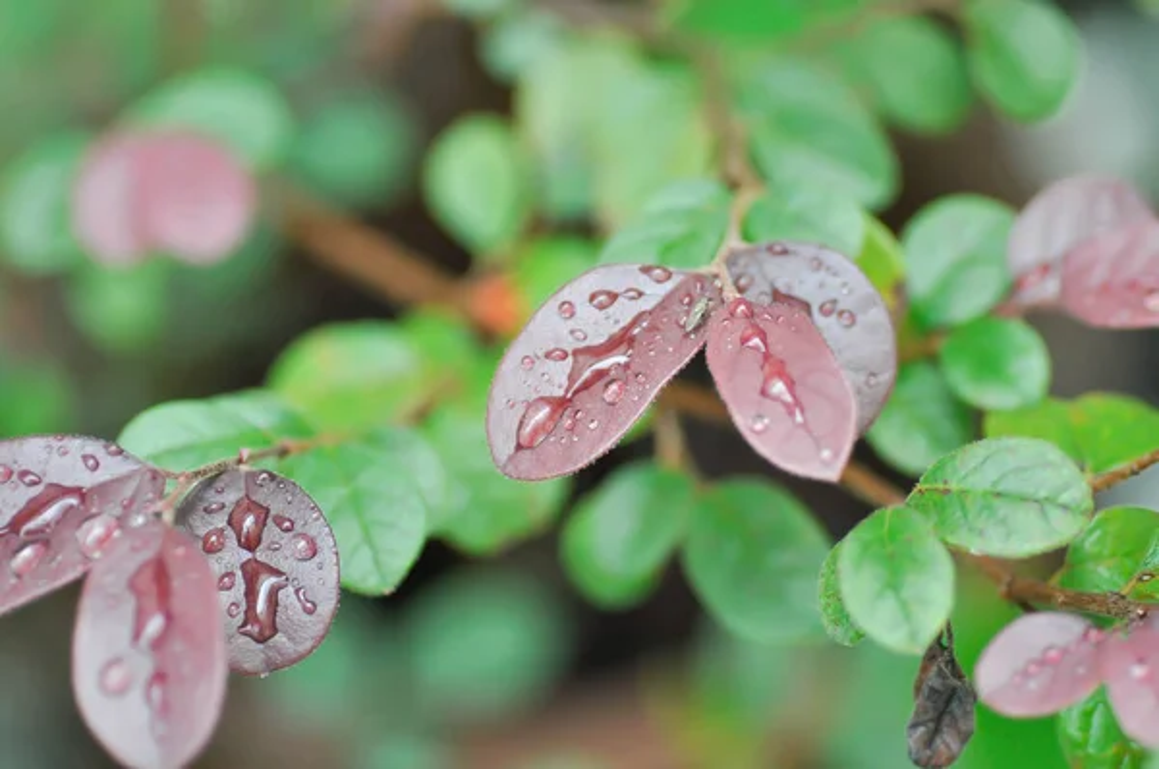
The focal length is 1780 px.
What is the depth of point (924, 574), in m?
0.212
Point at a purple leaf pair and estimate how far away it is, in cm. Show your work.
Pixel: (661, 321)
Edges: (491, 387), (893, 337)
Size in the image = √((893 − 491)² + (387 − 337)²) = 405 px
Real size ≈ 5.0 cm
Depth = focal length × real size / size in the image = 1780 × 5.0 / 405 = 22.0 cm
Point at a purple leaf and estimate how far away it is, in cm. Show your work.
Pixel: (593, 366)
Edges: (495, 460), (694, 273)
Size in the image = √((694 − 495)² + (460 − 273)²) = 273 px
Real size ≈ 3.4 cm
Depth = focal length × real size / size in the image = 1780 × 3.4 / 273 = 22.2 cm
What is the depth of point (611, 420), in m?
0.214
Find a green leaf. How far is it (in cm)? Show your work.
Pixel: (211, 429)
Edges: (116, 441), (300, 418)
Size in the image = √((300 − 116)² + (441 − 418)²) = 185 px
Real size ≈ 2.5 cm
Depth = focal length × real size / size in the image = 1780 × 2.5 / 185 = 24.1 cm
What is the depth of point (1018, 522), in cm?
22.0
